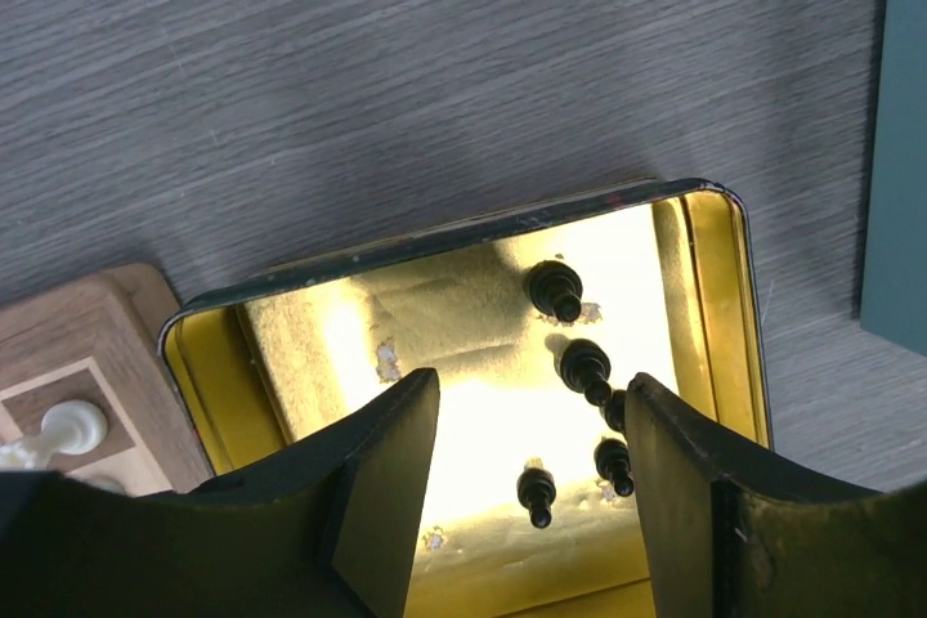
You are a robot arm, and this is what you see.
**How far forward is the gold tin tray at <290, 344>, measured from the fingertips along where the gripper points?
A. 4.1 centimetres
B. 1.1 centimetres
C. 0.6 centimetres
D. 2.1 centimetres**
A

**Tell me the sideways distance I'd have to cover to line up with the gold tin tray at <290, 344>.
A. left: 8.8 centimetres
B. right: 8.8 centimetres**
A

